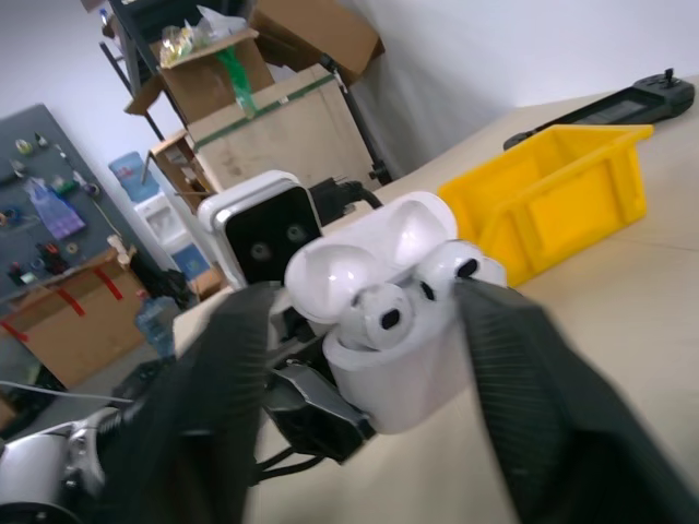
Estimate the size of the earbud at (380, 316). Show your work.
Real size ~ 1.8 cm
Edge pixels: (341, 314), (412, 318)
Size in pixels = sqrt((412 - 341)**2 + (318 - 314)**2) = 71 px
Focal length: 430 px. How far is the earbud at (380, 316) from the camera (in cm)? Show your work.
Distance = focal length * real size / size in pixels = 430 * 1.8 / 71 = 10.9 cm
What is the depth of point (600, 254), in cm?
35.7
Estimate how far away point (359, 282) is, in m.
0.109
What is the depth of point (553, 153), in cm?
45.3
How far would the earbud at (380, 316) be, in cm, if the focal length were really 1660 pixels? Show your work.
Distance = focal length * real size / size in pixels = 1660 * 1.8 / 71 = 42.1 cm
